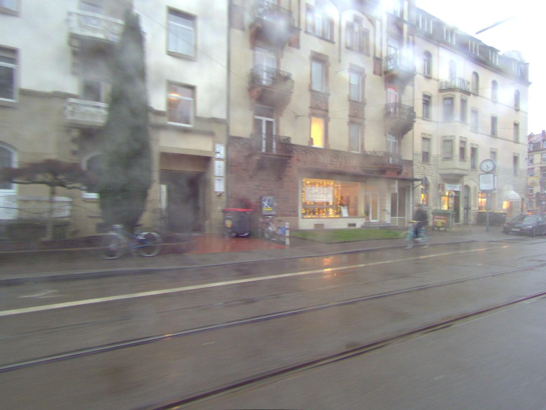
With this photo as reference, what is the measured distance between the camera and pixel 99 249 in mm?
9367

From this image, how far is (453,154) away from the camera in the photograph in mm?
28812

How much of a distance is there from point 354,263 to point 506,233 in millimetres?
18564

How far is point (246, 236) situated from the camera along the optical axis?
16.0 m

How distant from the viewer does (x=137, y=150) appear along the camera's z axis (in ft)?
34.3

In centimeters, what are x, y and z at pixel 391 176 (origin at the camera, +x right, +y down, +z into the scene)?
(863, -203, 2481)

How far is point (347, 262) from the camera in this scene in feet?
31.7

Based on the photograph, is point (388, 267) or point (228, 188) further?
point (228, 188)

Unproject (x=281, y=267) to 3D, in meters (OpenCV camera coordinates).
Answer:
(0.34, 2.50, 14.10)

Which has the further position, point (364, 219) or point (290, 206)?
point (364, 219)

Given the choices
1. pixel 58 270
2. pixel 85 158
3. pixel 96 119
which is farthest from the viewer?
pixel 85 158

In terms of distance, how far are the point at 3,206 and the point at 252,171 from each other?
11465 mm

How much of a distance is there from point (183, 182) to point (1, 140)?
10718 millimetres

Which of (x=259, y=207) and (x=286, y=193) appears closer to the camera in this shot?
(x=259, y=207)

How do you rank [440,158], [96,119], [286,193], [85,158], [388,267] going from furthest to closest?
[440,158] → [286,193] → [85,158] → [96,119] → [388,267]

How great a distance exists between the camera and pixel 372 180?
25147mm

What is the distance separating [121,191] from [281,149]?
11577 millimetres

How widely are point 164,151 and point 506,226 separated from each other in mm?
23659

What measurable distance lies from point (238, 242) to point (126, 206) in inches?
178

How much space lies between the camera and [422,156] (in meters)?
29.0

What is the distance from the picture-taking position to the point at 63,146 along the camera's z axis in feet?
45.0

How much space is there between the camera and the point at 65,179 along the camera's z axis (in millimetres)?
11841

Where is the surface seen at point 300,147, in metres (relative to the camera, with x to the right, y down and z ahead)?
(1.69, -3.46, 21.01)
